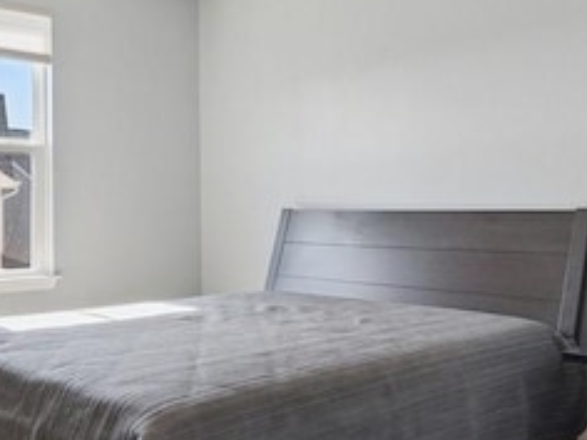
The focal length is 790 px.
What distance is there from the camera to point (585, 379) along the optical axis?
3316mm

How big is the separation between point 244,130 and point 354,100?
2.74ft

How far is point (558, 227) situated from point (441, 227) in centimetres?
52

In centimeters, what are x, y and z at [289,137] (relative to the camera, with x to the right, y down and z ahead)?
(-4, -48, 465)

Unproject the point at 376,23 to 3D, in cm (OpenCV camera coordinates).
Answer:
(41, -102, 422)

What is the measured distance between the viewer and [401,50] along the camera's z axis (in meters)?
4.14

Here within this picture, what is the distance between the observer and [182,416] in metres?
1.85

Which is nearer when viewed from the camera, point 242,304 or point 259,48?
point 242,304

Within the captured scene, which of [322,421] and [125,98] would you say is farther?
[125,98]

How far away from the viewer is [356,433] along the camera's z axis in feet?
7.41

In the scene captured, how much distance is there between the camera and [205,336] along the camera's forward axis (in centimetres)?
272

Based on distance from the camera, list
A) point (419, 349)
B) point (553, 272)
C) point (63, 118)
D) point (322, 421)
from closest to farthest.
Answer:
point (322, 421), point (419, 349), point (553, 272), point (63, 118)

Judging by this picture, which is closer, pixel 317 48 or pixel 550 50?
pixel 550 50

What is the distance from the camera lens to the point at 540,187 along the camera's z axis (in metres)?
3.70

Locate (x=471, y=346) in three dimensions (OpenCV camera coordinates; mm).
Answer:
(577, 428, 2834)

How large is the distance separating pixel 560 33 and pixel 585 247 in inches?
36.7

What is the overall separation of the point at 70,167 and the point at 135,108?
2.01 ft

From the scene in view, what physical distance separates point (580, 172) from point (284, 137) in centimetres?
167

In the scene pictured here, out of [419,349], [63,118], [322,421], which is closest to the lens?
[322,421]

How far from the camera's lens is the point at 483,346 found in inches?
113

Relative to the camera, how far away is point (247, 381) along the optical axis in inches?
83.1

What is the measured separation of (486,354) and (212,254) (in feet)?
8.34
